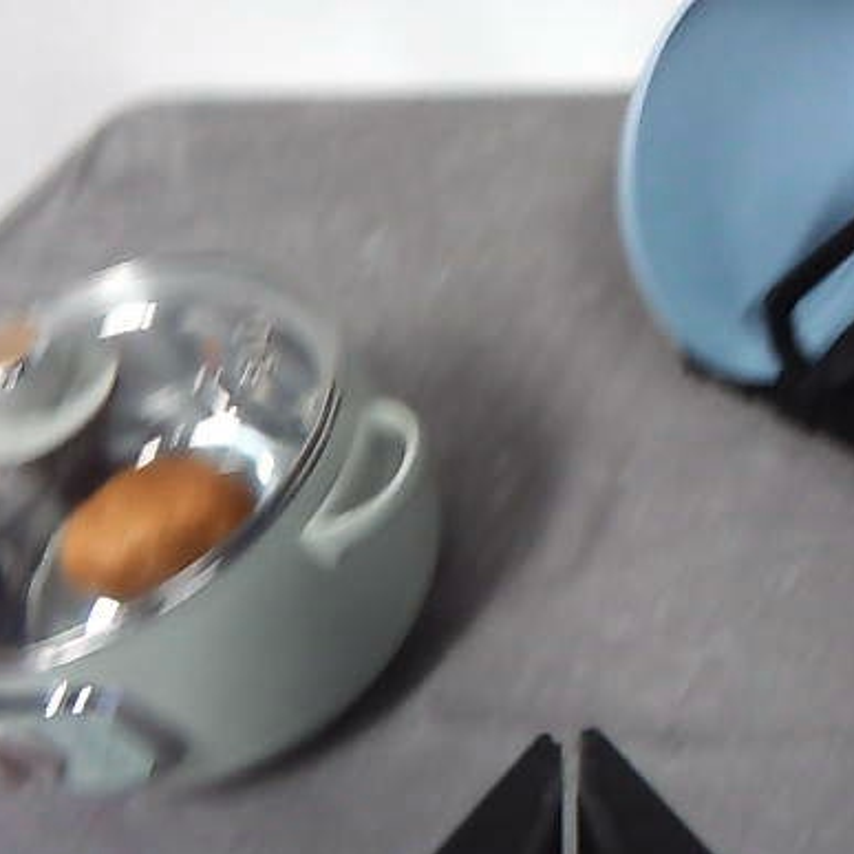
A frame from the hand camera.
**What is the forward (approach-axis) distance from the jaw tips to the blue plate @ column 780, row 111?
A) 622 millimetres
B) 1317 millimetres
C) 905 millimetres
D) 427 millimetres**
D

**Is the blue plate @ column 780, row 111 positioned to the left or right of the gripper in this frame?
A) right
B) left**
A

